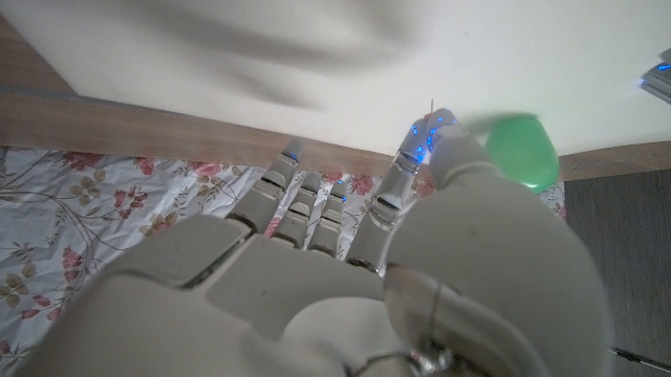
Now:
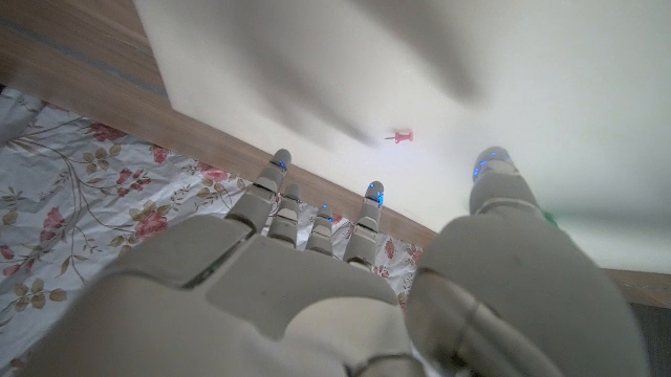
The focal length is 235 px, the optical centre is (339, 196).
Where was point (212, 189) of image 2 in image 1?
[210, 184]
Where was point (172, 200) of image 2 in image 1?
[176, 207]
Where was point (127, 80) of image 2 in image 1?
[90, 101]
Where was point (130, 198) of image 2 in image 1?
[135, 217]
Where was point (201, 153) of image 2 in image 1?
[187, 152]
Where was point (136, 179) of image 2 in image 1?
[133, 197]
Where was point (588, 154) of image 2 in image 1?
[593, 51]
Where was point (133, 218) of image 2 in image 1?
[145, 234]
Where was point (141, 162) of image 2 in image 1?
[131, 179]
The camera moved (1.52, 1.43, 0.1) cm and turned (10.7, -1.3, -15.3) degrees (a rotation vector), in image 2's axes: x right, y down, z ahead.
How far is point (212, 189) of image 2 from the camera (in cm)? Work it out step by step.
In image 1: (210, 184)
Lens distortion: small
Corrected for the turn = (210, 184) rotated by (-10.7, 1.3, 15.3) degrees = (219, 195)
Parallax in x = 219 − 212 = 7 px, too small to triangulate
Estimated depth ≈ 51.1 cm
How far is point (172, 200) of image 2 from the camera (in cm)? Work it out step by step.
In image 1: (176, 207)
Lens distortion: small
Corrected for the turn = (176, 207) rotated by (-10.7, 1.3, 15.3) degrees = (179, 208)
Parallax in y = 208 − 200 = 8 px, too small to triangulate
Estimated depth ≈ 48.2 cm
